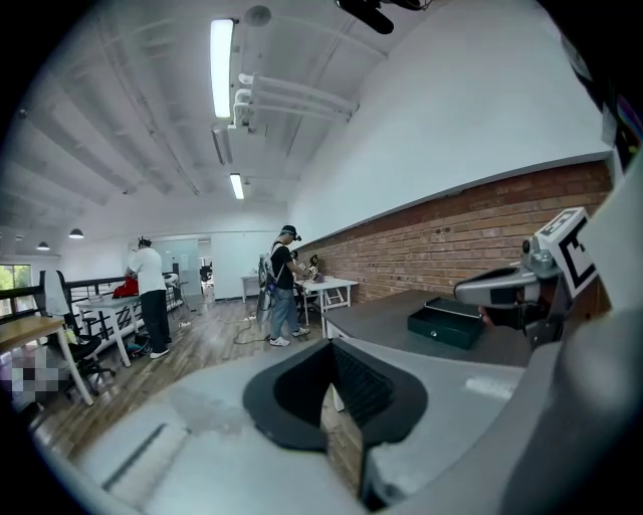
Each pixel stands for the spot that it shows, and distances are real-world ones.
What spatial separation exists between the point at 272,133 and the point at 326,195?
134.5 cm

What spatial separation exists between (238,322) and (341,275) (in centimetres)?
196.7

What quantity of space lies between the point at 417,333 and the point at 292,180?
3.71m

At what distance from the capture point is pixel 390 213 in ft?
4.21

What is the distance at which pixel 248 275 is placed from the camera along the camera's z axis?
3941 millimetres

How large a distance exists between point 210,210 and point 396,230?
4.58 m

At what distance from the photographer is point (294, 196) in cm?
362.5

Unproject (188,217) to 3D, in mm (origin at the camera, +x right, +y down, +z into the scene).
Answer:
(-3762, -1146, 3260)

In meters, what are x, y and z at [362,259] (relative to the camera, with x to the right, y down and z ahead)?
(0.419, -0.004, 1.690)

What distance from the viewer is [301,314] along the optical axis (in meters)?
2.48

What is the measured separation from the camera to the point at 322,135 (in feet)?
6.56

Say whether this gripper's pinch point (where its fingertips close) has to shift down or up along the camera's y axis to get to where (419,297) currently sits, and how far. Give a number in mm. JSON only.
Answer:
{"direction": "down", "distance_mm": 201}

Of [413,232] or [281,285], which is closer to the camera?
[413,232]

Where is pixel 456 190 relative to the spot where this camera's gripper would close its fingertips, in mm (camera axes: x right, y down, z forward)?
(783, -469, 588)

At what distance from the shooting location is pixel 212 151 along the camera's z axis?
210.0 centimetres

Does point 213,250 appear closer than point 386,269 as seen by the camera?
No

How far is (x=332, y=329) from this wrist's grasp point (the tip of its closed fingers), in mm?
655

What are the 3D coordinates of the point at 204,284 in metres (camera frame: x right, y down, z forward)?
(-3.570, 0.733, 3.765)

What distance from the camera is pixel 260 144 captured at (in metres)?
1.73

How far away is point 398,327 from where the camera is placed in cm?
55.8

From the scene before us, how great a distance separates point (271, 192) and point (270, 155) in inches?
56.81

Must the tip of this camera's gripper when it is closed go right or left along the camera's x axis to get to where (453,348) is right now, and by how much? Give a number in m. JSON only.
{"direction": "right", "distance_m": 0.378}

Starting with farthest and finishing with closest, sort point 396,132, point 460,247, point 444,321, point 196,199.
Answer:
point 196,199, point 396,132, point 460,247, point 444,321

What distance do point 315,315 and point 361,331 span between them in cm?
207.8

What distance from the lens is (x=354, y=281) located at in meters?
1.85

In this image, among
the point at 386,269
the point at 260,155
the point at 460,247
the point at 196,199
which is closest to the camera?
the point at 460,247
